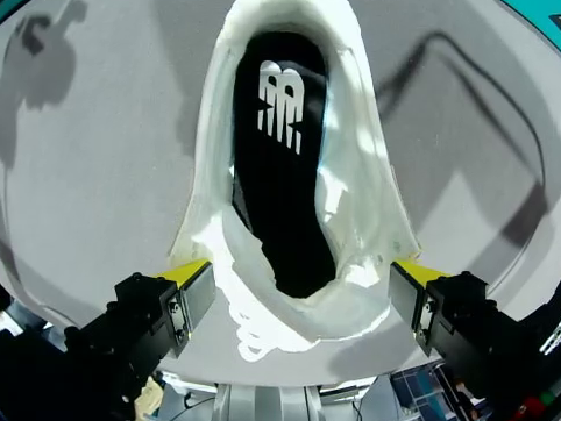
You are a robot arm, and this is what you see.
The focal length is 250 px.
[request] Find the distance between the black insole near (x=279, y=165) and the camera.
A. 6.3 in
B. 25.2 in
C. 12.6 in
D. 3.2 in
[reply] A.
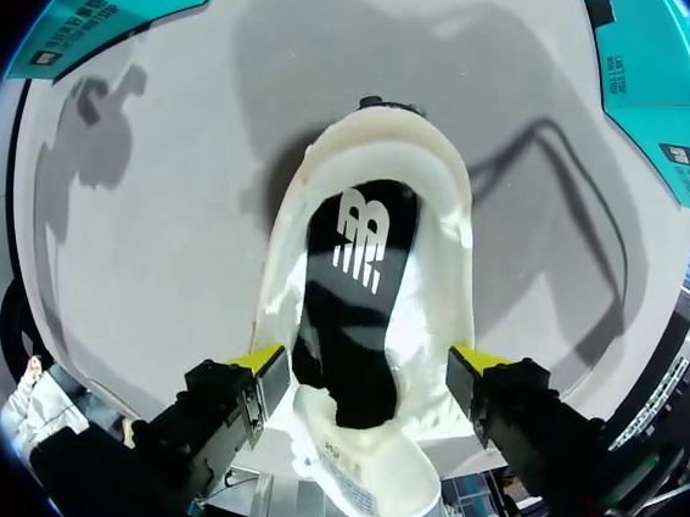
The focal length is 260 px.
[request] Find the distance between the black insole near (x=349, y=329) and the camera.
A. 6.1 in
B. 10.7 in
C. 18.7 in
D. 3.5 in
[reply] A.
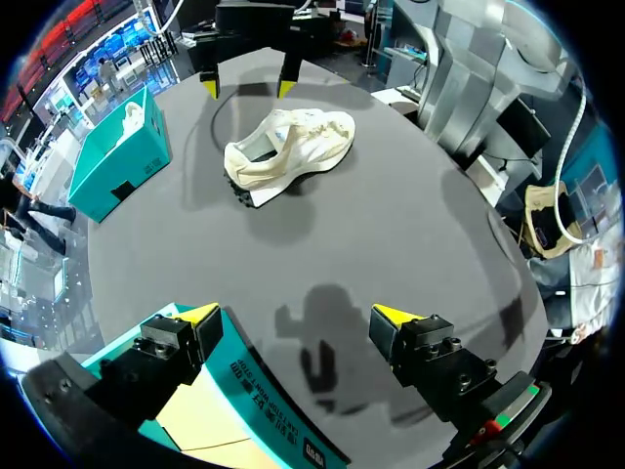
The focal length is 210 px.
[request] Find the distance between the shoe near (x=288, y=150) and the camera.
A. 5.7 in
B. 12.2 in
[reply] B.
